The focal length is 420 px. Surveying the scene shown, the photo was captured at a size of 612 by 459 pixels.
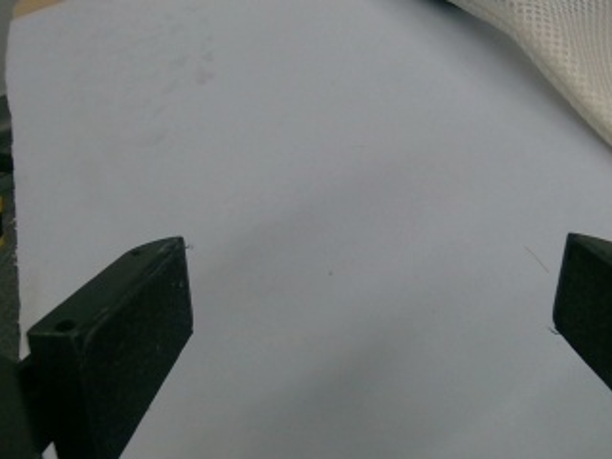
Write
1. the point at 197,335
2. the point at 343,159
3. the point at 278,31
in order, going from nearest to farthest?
1. the point at 197,335
2. the point at 343,159
3. the point at 278,31

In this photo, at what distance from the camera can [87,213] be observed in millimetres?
220

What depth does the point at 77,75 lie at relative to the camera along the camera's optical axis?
0.295 metres

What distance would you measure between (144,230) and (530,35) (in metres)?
0.213

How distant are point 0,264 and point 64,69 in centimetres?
102.4

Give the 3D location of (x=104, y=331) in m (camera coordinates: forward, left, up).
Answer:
(0.066, 0.031, -0.016)

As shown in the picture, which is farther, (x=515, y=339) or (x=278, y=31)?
(x=278, y=31)

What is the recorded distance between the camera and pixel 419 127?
207 millimetres

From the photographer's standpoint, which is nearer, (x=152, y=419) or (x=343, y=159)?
(x=152, y=419)

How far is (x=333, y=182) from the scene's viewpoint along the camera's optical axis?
0.652 ft

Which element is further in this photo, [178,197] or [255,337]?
[178,197]

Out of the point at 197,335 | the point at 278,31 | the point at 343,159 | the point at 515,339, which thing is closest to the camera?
the point at 515,339

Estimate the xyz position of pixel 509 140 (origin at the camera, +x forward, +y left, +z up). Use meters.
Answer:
(0.192, -0.097, 0.042)

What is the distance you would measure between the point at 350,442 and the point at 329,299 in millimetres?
52

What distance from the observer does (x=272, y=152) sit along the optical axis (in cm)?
21.8

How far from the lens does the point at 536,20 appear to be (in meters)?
0.201

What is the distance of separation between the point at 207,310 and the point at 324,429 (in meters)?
0.068

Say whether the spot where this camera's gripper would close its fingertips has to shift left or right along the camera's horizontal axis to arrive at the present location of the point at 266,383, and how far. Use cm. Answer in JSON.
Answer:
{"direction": "left", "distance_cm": 3.0}

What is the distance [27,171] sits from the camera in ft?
0.816

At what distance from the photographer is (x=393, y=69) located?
23.6 cm

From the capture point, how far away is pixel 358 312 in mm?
161

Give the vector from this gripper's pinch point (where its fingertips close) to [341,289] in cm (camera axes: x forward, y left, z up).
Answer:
(5.5, 0.2, -1.7)

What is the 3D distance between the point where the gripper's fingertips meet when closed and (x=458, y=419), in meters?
0.068

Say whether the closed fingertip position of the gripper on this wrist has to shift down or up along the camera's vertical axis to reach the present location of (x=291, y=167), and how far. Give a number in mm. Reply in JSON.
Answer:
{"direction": "up", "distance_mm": 39}

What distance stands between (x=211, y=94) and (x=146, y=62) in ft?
0.229

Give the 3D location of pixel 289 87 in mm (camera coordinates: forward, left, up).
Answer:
(245, 9, 84)

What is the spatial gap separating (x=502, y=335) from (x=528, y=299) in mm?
18
